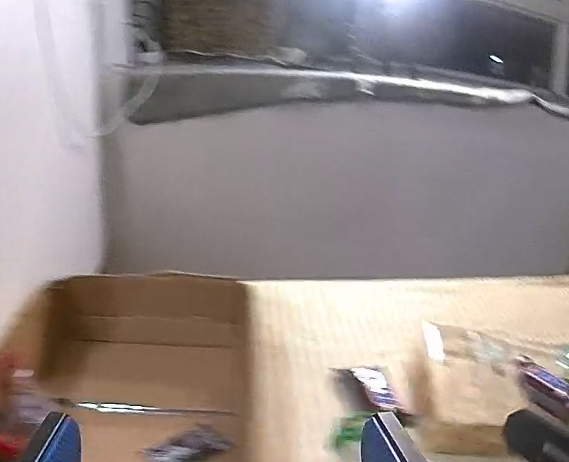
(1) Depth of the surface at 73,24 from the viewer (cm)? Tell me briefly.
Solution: About 59.2 cm from the camera.
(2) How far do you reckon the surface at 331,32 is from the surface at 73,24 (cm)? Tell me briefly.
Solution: ~105.1 cm
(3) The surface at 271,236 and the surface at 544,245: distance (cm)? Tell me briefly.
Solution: About 66.9 cm.
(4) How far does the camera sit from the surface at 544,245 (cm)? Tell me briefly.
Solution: 102.6 cm from the camera.
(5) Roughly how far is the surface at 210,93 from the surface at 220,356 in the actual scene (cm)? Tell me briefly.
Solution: Best guess: 56.3 cm.
